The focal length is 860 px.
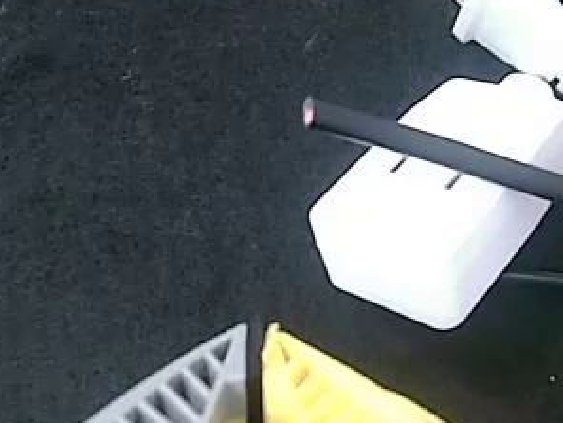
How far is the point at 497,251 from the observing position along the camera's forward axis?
0.149m

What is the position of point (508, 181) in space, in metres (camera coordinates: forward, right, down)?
(0.145, 0.038, -0.005)

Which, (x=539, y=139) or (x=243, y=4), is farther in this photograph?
(x=243, y=4)

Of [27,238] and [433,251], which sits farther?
[27,238]

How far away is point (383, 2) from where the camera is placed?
0.198 meters

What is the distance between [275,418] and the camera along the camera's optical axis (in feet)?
0.378

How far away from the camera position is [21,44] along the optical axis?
0.197m

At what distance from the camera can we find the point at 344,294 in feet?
0.562

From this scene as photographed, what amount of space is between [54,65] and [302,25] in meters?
0.057

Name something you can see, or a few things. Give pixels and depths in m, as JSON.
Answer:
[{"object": "socket", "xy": [444, 203], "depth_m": 0.149}, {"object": "plug", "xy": [510, 2], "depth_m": 0.170}]

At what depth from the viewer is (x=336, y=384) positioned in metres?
0.115

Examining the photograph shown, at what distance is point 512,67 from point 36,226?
104mm

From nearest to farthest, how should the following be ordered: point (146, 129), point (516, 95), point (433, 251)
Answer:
1. point (433, 251)
2. point (516, 95)
3. point (146, 129)

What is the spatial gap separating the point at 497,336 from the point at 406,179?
0.039 m

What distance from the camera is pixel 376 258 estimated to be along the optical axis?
0.148 metres

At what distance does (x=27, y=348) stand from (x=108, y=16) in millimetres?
78

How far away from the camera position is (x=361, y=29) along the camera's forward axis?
195mm

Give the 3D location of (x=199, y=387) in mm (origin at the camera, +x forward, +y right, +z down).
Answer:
(112, -11, 23)
